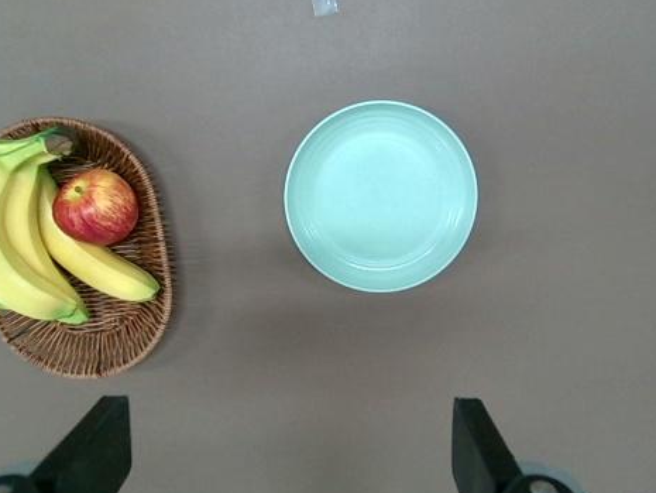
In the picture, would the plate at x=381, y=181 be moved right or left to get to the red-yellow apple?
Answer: left
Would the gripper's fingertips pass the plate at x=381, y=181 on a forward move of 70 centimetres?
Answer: Yes
